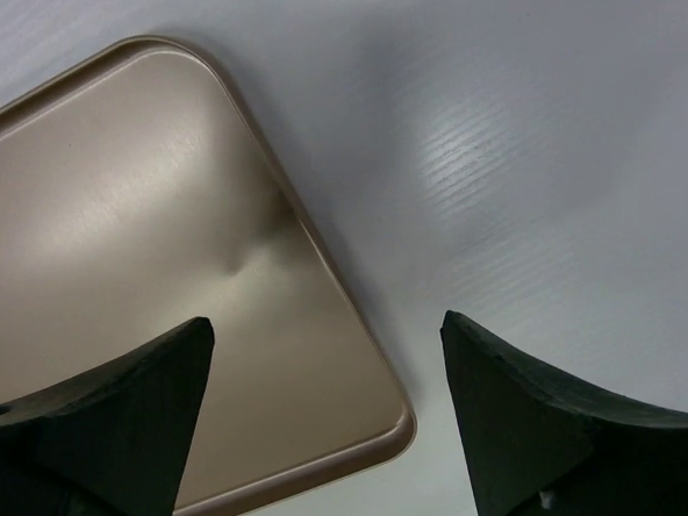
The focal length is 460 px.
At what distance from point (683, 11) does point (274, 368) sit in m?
0.192

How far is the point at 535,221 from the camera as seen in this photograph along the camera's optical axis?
173 millimetres

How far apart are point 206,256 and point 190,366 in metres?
0.054

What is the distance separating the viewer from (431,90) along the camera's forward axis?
0.150 meters

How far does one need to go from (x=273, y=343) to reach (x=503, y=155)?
0.114 metres

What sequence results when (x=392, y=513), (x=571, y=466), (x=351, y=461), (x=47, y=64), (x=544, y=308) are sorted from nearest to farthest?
(x=571, y=466) < (x=47, y=64) < (x=544, y=308) < (x=351, y=461) < (x=392, y=513)

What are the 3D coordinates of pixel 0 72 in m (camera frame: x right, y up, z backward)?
(-0.104, 0.056, -0.138)

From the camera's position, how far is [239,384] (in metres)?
0.197

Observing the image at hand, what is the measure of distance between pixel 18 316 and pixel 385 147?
0.154 meters

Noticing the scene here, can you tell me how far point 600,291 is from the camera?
0.621 ft

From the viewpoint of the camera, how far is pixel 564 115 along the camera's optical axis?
156 mm

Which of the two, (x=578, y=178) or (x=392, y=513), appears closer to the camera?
(x=578, y=178)

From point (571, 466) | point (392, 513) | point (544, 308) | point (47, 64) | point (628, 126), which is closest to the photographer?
point (571, 466)

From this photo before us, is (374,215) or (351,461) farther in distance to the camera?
(351,461)

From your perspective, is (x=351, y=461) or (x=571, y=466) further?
(x=351, y=461)

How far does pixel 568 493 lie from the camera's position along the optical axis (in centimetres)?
6.6

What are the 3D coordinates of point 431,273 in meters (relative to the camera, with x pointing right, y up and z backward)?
(0.034, -0.006, -0.180)

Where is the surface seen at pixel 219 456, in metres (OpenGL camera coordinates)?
(-0.059, -0.094, -0.215)

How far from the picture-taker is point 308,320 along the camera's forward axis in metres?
0.185

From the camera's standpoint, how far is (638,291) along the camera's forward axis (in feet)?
0.625

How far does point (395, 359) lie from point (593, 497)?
137mm

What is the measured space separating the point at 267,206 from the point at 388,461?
13.1 cm

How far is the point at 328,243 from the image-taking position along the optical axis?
0.171 metres
